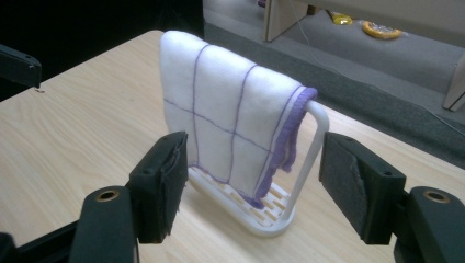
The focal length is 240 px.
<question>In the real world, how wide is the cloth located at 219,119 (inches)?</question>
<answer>5.2</answer>
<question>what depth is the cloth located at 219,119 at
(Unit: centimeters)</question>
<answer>20.0</answer>
